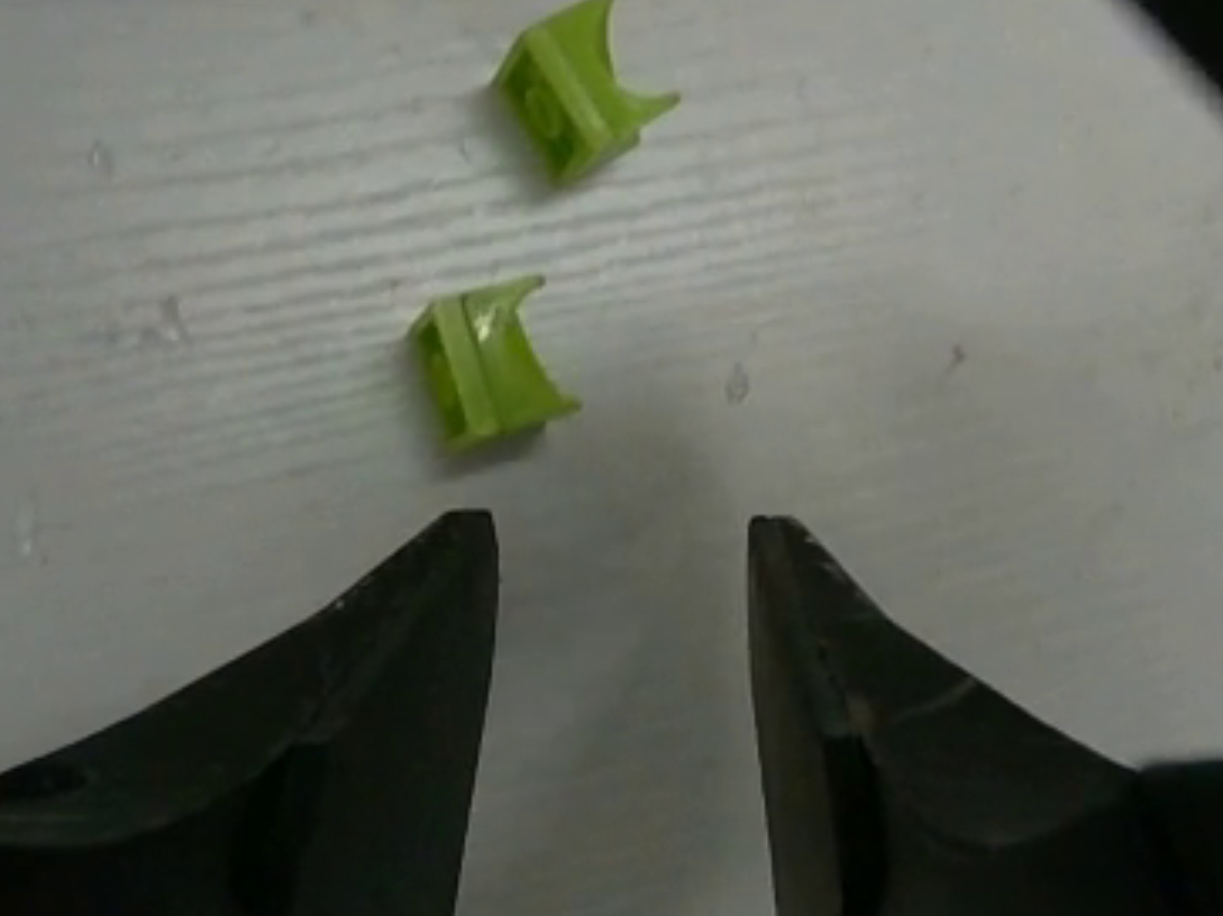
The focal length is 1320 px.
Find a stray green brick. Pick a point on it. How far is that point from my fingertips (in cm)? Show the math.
Where the fingertips would meet: at (636, 543), depth: about 14.9 cm
Stray green brick: at (557, 79), depth: about 15.0 cm
Forward = object depth - fingertip depth = 15.0 - 14.9 = 0.1 cm
Right of the fingertips: about -0.9 cm
Down from the fingertips: about -5.3 cm
Straight-line distance = sqrt(forward^2 + right^2 + down^2) = sqrt(0.1^2 + (-0.9)^2 + (-5.3)^2) = 5.4 cm
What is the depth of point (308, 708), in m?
0.09
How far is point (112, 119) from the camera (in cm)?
14.7
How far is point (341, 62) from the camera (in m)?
0.16
